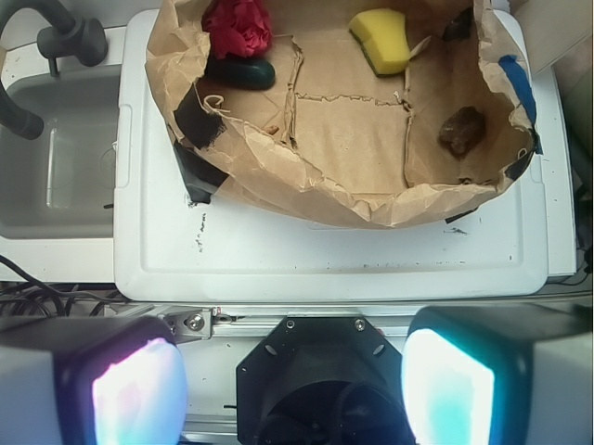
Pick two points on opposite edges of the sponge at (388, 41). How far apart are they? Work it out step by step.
True span ≈ 4.0 cm
Opposite edges: (361, 46), (406, 38)
Apparent span = sqrt((406 - 361)^2 + (46 - 38)^2) = 46 px
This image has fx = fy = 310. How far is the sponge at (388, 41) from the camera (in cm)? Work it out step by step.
Distance = focal length * true span / apparent span = 310 * 4.0 / 46 = 27.0 cm
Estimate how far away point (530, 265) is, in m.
0.270
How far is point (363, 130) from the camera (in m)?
0.281
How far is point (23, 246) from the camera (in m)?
0.316
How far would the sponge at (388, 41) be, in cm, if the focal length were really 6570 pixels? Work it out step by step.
Distance = focal length * true span / apparent span = 6570 * 4.0 / 46 = 571.3 cm
